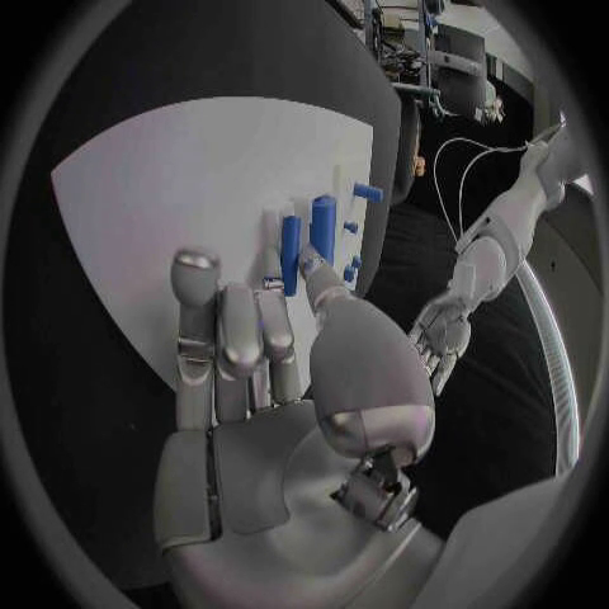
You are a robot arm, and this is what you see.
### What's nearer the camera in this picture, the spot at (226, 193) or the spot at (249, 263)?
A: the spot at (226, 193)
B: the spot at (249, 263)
A

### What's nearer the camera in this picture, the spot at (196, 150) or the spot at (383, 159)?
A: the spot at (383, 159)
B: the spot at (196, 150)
B

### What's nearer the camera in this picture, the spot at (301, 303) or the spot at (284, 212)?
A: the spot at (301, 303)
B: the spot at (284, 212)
B

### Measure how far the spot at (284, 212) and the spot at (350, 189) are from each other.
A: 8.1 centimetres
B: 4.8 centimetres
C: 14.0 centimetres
C

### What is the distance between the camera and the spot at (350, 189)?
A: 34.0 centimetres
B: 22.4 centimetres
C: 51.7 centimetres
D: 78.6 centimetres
B

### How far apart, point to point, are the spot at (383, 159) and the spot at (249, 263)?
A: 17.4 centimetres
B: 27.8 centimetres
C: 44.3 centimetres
C

